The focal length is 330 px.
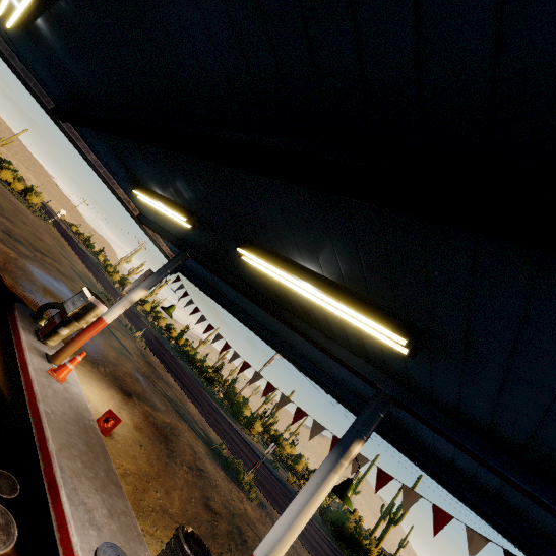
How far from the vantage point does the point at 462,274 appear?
2.17m

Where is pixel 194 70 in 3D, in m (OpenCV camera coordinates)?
(-0.72, -1.81, 2.85)

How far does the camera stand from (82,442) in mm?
5991

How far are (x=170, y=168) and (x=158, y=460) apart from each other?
7271mm

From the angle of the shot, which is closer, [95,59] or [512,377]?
[512,377]

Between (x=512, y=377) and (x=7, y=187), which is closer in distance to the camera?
(x=512, y=377)

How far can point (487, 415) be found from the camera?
3.29 m

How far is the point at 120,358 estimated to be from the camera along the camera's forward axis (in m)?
14.0

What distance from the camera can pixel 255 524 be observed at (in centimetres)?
1015

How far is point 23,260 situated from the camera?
14.3 metres

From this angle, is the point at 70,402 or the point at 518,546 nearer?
the point at 518,546

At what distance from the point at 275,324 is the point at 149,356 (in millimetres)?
14976

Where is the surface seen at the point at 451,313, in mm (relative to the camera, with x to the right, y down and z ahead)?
(1403, 285, 2554)

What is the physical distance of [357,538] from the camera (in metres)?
20.7

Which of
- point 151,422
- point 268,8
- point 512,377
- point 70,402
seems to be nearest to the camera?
point 268,8

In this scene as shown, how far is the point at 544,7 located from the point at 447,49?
34 centimetres

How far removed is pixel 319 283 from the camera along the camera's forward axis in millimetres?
3894

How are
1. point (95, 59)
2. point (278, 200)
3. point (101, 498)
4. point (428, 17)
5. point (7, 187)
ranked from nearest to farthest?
point (428, 17) < point (278, 200) < point (95, 59) < point (101, 498) < point (7, 187)

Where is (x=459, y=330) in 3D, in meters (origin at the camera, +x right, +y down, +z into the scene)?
(1.51, 0.44, 2.63)

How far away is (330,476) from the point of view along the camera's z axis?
4103 mm

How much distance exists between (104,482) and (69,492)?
958 mm

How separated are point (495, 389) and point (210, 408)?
75.5 feet

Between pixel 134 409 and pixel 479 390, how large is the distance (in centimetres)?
977
